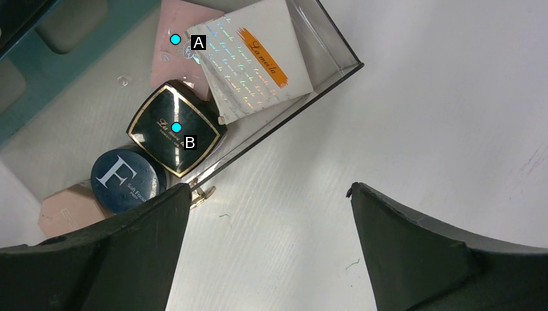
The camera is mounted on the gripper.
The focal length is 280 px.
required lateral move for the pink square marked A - left
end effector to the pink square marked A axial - 13.6 cm
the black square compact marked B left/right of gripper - left
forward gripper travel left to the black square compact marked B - 8.1 cm
